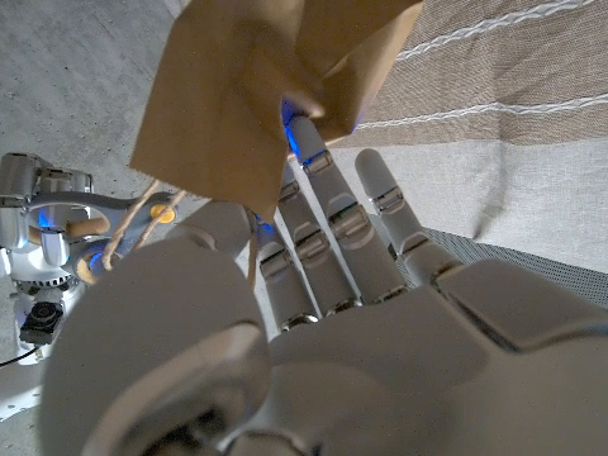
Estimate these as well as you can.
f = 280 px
<question>Compare the spot at column 488, row 65 with the spot at column 63, row 96: which one is closer to the camera?</question>
<answer>The spot at column 488, row 65.</answer>
<question>Compare the spot at column 593, row 261 with the spot at column 427, row 248: which one is closer to the camera?</question>
<answer>The spot at column 427, row 248.</answer>
<question>Compare the spot at column 113, row 82 with the spot at column 541, row 219: which one is closer to the camera?</question>
<answer>The spot at column 541, row 219.</answer>
<question>The spot at column 541, row 219 from the spot at column 63, row 96, distance? I need it in cm.</question>
<answer>101.7 centimeters.</answer>
